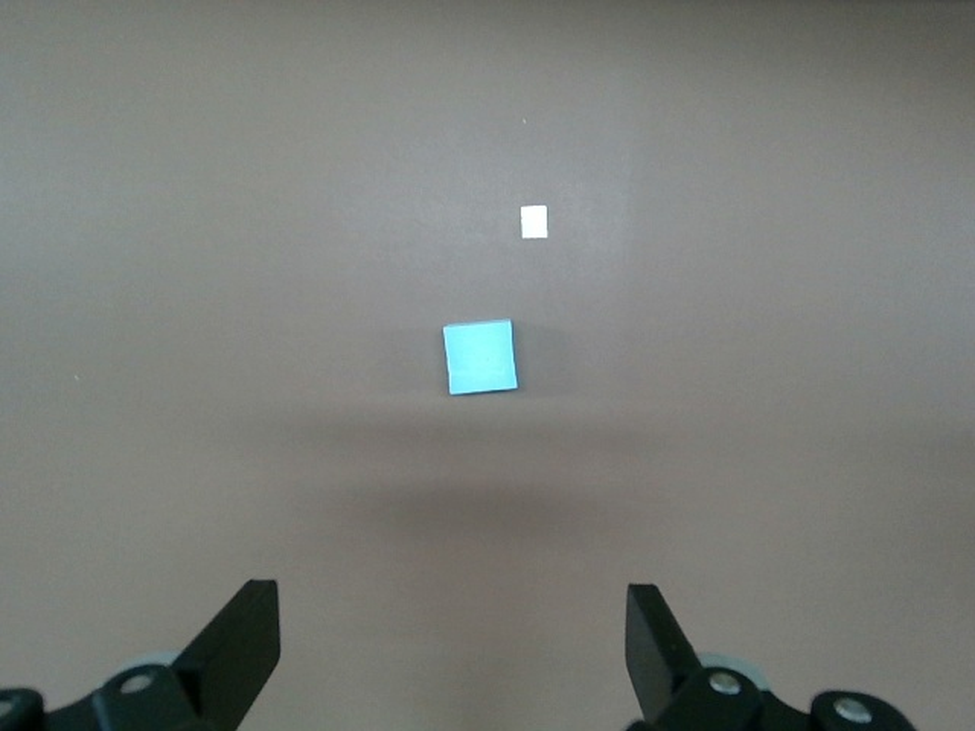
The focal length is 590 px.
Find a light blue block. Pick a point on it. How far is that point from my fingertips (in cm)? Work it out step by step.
Where the fingertips would meet: at (455, 595), depth ≈ 16.4 cm
Light blue block: at (479, 346), depth ≈ 55.0 cm
Ahead = object depth - fingertip depth = 55.0 - 16.4 = 38.6 cm
Right of the fingertips ≈ -0.2 cm
Down from the fingertips ≈ -8.6 cm
Distance = √(ahead² + right² + down²) = √(38.6² + (-0.2)² + (-8.6)²) = 39.5 cm
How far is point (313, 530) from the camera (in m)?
0.604
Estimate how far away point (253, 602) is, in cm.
13.6
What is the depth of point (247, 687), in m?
0.132
